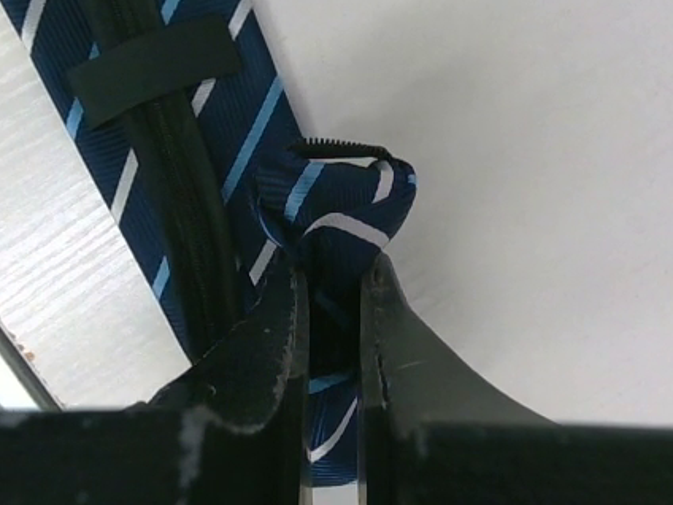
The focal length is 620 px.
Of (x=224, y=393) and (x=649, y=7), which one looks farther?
(x=649, y=7)

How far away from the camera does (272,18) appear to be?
0.204 meters

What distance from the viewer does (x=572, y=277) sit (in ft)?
0.715

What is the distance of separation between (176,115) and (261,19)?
0.044 meters

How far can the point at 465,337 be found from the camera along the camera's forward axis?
21.3 centimetres

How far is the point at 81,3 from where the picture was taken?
18.1 centimetres

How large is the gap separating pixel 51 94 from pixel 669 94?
203 millimetres

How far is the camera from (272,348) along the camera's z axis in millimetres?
98

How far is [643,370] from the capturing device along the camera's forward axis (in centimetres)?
22.2

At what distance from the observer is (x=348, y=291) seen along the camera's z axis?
0.448 ft

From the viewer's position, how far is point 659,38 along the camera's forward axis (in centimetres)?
22.3

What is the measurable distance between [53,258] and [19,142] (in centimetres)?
3.7

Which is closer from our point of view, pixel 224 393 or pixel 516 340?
pixel 224 393

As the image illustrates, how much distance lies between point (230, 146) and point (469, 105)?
0.081 metres

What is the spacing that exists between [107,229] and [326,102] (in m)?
0.080

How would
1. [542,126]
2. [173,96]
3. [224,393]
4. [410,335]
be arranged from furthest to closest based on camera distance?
[542,126] → [173,96] → [410,335] → [224,393]

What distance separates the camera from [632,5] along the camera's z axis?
22.1 centimetres

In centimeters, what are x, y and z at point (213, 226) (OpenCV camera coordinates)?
(-3.6, -0.8, 18.6)

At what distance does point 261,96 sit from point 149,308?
75mm

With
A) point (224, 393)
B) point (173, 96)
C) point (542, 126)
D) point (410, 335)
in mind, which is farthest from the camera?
point (542, 126)

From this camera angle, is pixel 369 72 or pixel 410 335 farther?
pixel 369 72

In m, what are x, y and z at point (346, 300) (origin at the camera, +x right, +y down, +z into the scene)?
(0.002, 0.010, 0.137)

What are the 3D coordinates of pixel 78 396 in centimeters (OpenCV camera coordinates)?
(-8.1, 4.5, 19.7)
